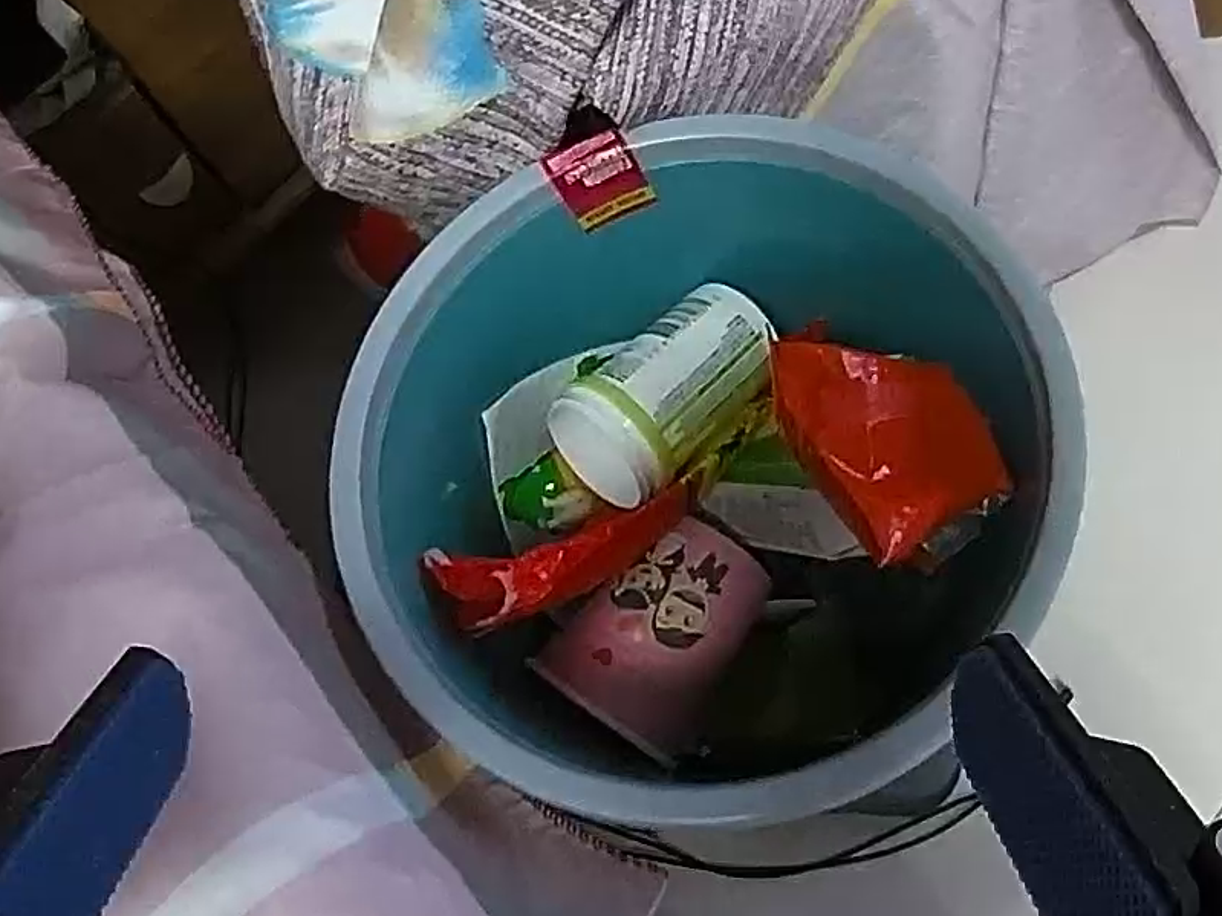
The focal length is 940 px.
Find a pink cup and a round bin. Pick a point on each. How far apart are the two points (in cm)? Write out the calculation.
Pink cup: at (640, 658), depth: about 33.4 cm
Round bin: at (817, 222), depth: about 33.5 cm
Gap across the image: about 17.3 cm
Depth gap = 33.5 - 33.4 = 0.1 cm
Straight-line distance = sqrt(gap across the image^2 + depth gap^2) = sqrt(17.3^2 + 0.1^2) = 17.3 cm
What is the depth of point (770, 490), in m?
0.329
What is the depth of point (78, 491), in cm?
23.6
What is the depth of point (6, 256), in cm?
29.7
